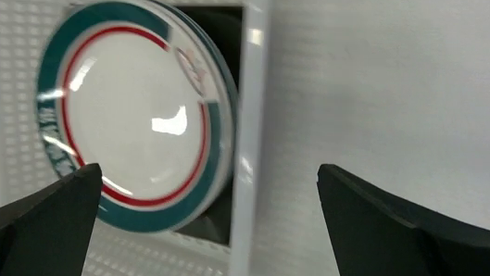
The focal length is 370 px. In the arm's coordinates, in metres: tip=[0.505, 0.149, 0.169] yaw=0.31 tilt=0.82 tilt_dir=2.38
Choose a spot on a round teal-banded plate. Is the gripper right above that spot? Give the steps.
Round teal-banded plate: pixel (135, 97)
Spot straight below the gripper: (304, 117)
Error right in the image ≈ -0.135 m
Error up in the image ≈ 0.016 m
Image right, in the arm's axes = (cos(yaw), sin(yaw)) = (cos(0.31), sin(0.31)) = (0.952, 0.305)
Image up, in the arm's axes = (-sin(yaw), cos(yaw)) = (-0.305, 0.952)
Move = error right × image right + error up × image up = -0.135 × (0.952, 0.305) + 0.016 × (-0.305, 0.952) = (-0.133, -0.026) m
Goal = tip + move = (0.505, 0.149) + (-0.133, -0.026) = (0.372, 0.123) m
Distance to move = √((-0.133)² + (-0.026)²) = 0.136 m
Lined up (within 0.02 m)? 0.136 ≥ 0.02, so no
